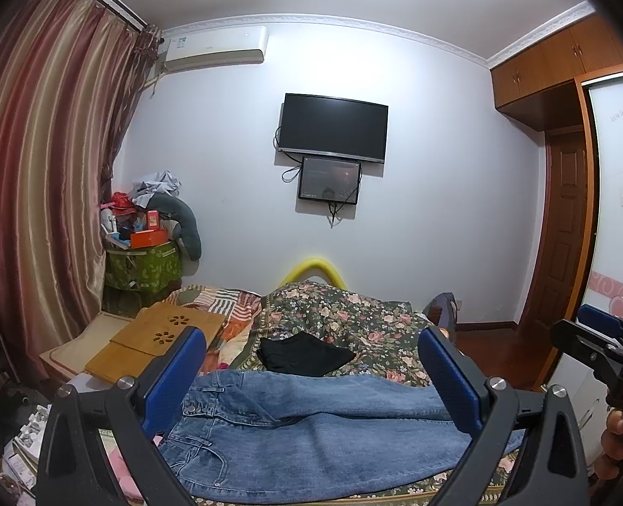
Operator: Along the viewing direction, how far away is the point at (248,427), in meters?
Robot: 0.388 m
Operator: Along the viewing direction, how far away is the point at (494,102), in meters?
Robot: 1.511 m
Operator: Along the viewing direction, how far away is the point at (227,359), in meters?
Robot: 0.635 m
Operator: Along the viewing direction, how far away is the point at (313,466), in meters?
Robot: 0.273 m
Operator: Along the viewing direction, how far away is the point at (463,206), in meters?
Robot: 1.717 m
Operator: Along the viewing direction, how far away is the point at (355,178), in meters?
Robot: 1.622 m
